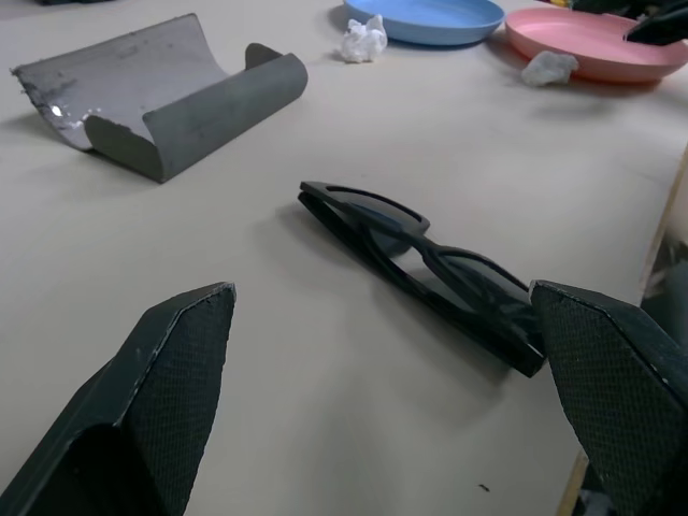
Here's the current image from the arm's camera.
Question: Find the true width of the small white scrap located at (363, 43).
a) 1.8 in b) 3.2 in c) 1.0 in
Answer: a) 1.8 in

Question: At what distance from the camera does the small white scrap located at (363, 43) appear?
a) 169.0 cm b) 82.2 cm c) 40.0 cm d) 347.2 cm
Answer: c) 40.0 cm

